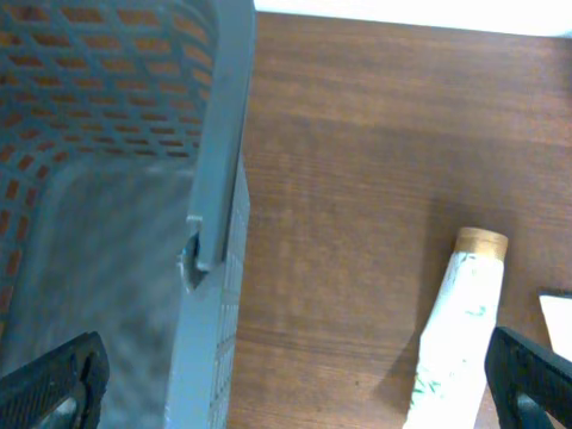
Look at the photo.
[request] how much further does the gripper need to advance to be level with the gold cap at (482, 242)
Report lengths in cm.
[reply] around 26.5 cm
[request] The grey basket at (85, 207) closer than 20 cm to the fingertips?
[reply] no
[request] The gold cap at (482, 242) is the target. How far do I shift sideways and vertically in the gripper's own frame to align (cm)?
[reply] right by 18.3 cm, down by 12.2 cm
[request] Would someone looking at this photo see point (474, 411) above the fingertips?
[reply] no
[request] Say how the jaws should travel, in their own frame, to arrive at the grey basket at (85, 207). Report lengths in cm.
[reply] left by 23.2 cm, down by 10.4 cm, forward by 30.6 cm
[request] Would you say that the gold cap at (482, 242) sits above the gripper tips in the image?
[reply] yes
